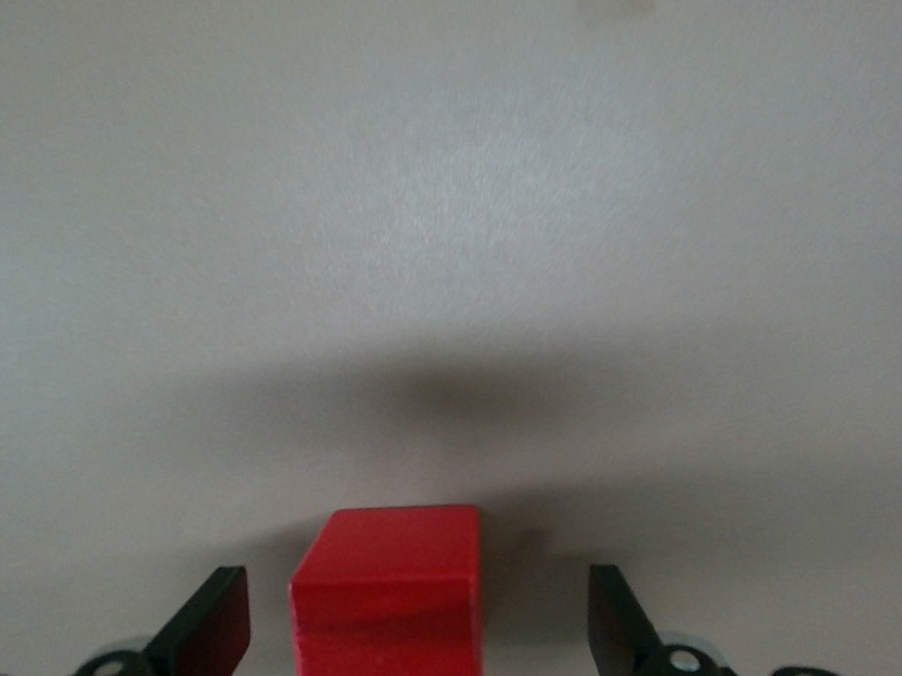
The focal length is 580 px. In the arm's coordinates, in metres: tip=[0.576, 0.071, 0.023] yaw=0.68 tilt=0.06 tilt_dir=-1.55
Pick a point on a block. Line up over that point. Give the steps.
Block: pixel (389, 608)
Spot straight below the gripper: (419, 579)
Offset right in the image ≈ -0.006 m
Offset up in the image ≈ 0.002 m
Image right, in the arm's axes = (cos(yaw), sin(yaw)) = (cos(0.68), sin(0.68)) = (0.778, 0.629)
Image up, in the arm's axes = (-sin(yaw), cos(yaw)) = (-0.629, 0.778)
Move = offset right × image right + offset up × image up = -0.006 × (0.778, 0.629) + 0.002 × (-0.629, 0.778) = (-0.006, -0.002) m
Goal = tip + move = (0.576, 0.071) + (-0.006, -0.002) = (0.570, 0.069) m
Distance to move = √((-0.006)² + (-0.002)²) = 0.006 m
Already lined up (within 0.02 m)? 0.006 < 0.02, so yes
